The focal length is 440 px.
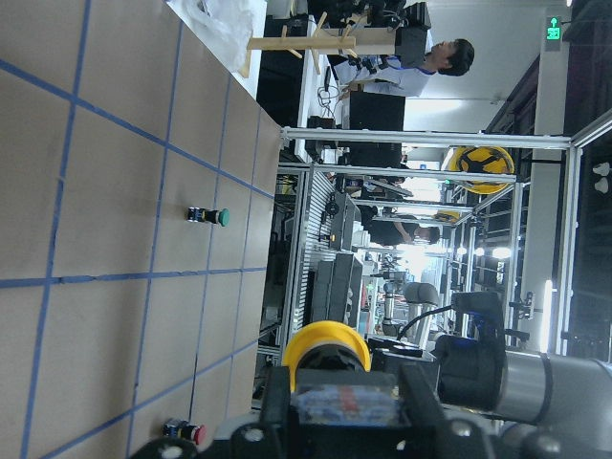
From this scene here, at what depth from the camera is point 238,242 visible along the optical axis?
1214 millimetres

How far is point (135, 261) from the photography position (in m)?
0.747

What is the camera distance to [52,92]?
0.543 metres

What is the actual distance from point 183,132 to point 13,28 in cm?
39.0

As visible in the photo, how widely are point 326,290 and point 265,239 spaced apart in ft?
2.794

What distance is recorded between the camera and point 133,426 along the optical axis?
30.99 inches

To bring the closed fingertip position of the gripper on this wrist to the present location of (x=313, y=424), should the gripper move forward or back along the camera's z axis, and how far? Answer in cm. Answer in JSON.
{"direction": "back", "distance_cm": 3.7}

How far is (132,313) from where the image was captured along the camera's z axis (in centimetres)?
75.1

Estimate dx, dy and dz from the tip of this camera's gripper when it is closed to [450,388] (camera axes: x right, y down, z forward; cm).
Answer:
(12.6, 9.5, 27.0)

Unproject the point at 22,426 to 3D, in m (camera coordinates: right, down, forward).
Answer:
(-0.351, 0.239, 0.541)

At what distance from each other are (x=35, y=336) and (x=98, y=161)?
0.249 m

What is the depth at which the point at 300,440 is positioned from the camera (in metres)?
0.125

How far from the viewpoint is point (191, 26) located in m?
0.926

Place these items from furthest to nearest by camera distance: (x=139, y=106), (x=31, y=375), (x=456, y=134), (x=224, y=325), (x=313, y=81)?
(x=313, y=81) → (x=456, y=134) → (x=224, y=325) → (x=139, y=106) → (x=31, y=375)

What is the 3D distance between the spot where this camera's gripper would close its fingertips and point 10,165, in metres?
0.498

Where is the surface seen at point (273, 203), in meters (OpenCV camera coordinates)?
(-0.121, -0.096, 1.500)

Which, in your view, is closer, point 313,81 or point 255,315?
point 255,315

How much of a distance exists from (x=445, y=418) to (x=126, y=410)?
2.550 ft

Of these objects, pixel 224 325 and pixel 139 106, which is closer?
pixel 139 106

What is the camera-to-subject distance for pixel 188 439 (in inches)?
35.40

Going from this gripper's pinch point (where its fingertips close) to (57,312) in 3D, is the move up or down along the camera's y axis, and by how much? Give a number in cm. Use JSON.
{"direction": "down", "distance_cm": 4.9}

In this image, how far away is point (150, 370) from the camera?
82.4cm

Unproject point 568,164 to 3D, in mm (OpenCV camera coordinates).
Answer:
(768, -197, 1308)

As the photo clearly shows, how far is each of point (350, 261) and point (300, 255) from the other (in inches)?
13.06

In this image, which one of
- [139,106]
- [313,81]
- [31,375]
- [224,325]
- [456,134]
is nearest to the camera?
[31,375]

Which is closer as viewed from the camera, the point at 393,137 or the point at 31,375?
the point at 31,375

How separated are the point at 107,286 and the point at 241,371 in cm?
74.6
